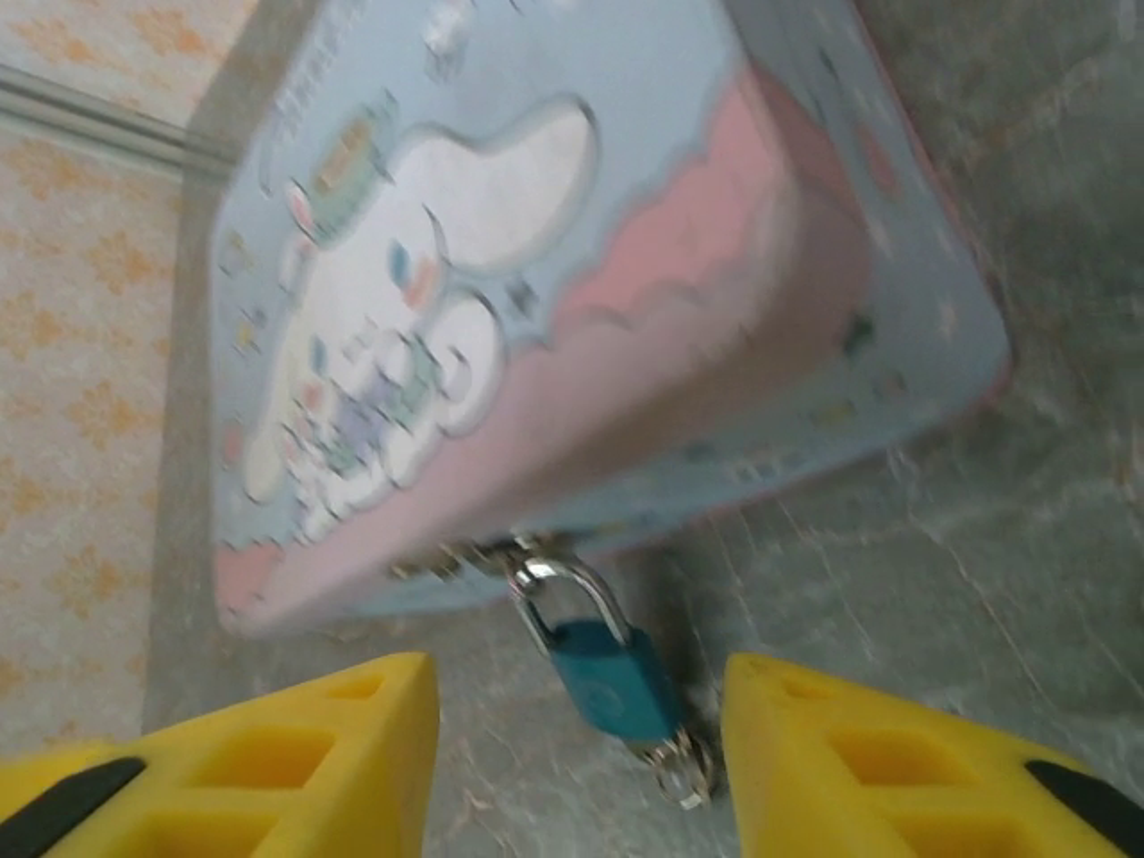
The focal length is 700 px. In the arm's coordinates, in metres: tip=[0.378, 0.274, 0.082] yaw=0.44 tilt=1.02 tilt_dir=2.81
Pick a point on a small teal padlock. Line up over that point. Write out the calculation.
Small teal padlock: pixel (612, 676)
Spot straight below the gripper: (831, 644)
Gap right in the image ≈ -0.035 m
Gap up in the image ≈ -0.007 m
Image right, in the arm's axes = (cos(yaw), sin(yaw)) = (cos(0.44), sin(0.44)) = (0.905, 0.426)
Image up, in the arm's axes = (-sin(yaw), cos(yaw)) = (-0.426, 0.905)
Move = gap right × image right + gap up × image up = -0.035 × (0.905, 0.426) + (-0.007) × (-0.426, 0.905) = (-0.029, -0.021) m
New position = tip + move = (0.378, 0.274) + (-0.029, -0.021) = (0.349, 0.253) m
Length of the move = √((-0.029)² + (-0.021)²) = 0.036 m
Lined up before the move (within 0.02 m)? 0.036 ≥ 0.02, so no
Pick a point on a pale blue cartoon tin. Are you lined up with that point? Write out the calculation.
Pale blue cartoon tin: pixel (538, 269)
Spot straight below the gripper: (831, 644)
Gap right in the image ≈ 0.007 m, ignoring height (the point only appears left of the landing spot because of the viewpoint)
Gap up in the image ≈ 0.053 m
Image right, in the arm's axes = (cos(yaw), sin(yaw)) = (cos(0.44), sin(0.44)) = (0.905, 0.426)
Image up, in the arm's axes = (-sin(yaw), cos(yaw)) = (-0.426, 0.905)
Move = gap right × image right + gap up × image up = 0.007 × (0.905, 0.426) + 0.053 × (-0.426, 0.905) = (-0.016, 0.051) m
New position = tip + move = (0.378, 0.274) + (-0.016, 0.051) = (0.362, 0.325) m
Length of the move = √((-0.016)² + 0.051²) = 0.053 m
Lined up (within 0.02 m)? 0.053 ≥ 0.02, so no
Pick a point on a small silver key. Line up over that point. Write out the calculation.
Small silver key: pixel (680, 771)
Spot straight below the gripper: (831, 644)
Gap right in the image ≈ -0.039 m
Gap up in the image ≈ -0.030 m
Image right, in the arm's axes = (cos(yaw), sin(yaw)) = (cos(0.44), sin(0.44)) = (0.905, 0.426)
Image up, in the arm's axes = (-sin(yaw), cos(yaw)) = (-0.426, 0.905)
Move = gap right × image right + gap up × image up = -0.039 × (0.905, 0.426) + (-0.030) × (-0.426, 0.905) = (-0.023, -0.044) m
New position = tip + move = (0.378, 0.274) + (-0.023, -0.044) = (0.355, 0.230) m
Length of the move = √((-0.023)² + (-0.044)²) = 0.050 m
Lined up before the move (within 0.02 m)? 0.050 ≥ 0.02, so no
